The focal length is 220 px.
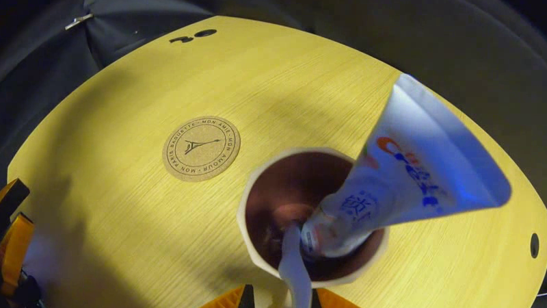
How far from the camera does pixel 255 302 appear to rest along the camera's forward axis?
147mm

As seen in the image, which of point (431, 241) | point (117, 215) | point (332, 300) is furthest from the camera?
point (117, 215)

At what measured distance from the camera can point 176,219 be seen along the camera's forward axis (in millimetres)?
193

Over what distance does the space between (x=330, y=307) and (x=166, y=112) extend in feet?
1.02

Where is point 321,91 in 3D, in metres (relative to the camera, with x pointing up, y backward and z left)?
(0.103, -0.298, -0.066)

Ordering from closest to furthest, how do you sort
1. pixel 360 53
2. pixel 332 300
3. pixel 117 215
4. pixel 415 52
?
pixel 332 300 → pixel 117 215 → pixel 415 52 → pixel 360 53

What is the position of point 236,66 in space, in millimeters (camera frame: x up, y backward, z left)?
(170, -341, 62)

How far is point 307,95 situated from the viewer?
0.29 m

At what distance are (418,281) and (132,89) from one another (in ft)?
1.72

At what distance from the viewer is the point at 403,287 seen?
147 mm

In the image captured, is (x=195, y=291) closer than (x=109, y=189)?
Yes

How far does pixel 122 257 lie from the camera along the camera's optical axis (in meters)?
0.17

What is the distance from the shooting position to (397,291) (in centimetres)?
14.5

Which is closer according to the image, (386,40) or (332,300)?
(332,300)

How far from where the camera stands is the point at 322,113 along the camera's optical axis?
0.27m

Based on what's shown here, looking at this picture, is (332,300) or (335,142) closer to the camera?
(332,300)

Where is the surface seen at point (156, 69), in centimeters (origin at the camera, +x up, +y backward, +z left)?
(19.9, -36.0, 22.5)

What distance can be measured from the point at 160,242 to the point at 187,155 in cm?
11.2

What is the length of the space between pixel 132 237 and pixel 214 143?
149mm

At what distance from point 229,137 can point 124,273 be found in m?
0.21

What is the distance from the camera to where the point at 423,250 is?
0.17 m

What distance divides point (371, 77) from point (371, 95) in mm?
59

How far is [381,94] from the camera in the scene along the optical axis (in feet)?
0.99
